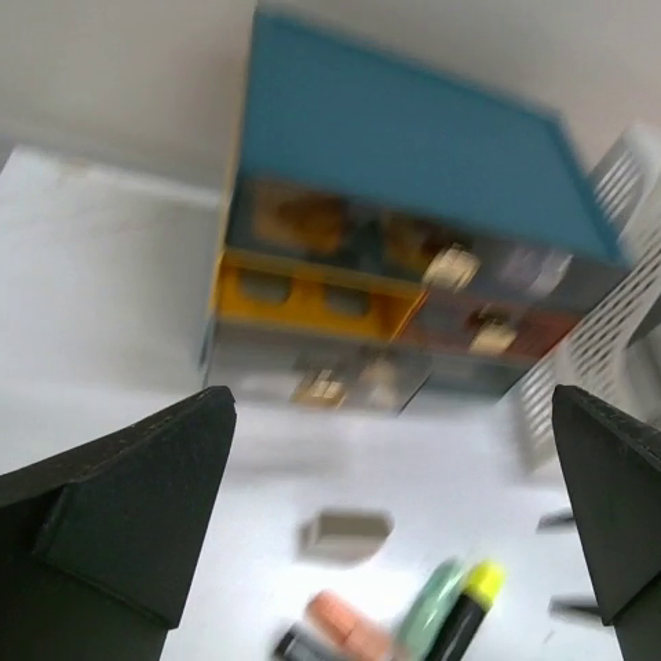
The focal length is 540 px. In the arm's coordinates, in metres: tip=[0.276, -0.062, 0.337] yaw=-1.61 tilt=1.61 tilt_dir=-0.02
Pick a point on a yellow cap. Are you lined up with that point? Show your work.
Yellow cap: pixel (484, 581)
Going straight down, the gripper lands at: (220, 643)
Gap right in the image ≈ 0.209 m
Gap up in the image ≈ 0.062 m
Image right, in the arm's axes = (cos(yaw), sin(yaw)) = (cos(-1.61), sin(-1.61)) = (-0.039, -0.999)
Image up, in the arm's axes = (-sin(yaw), cos(yaw)) = (0.999, -0.039)
Move = gap right × image right + gap up × image up = 0.209 × (-0.039, -0.999) + 0.062 × (0.999, -0.039) = (0.054, -0.211) m
New position = tip + move = (0.276, -0.062) + (0.054, -0.211) = (0.330, -0.273) m
Distance to move = √(0.054² + (-0.211)²) = 0.218 m
Lined up (within 0.02 m)? 0.218 ≥ 0.02, so no
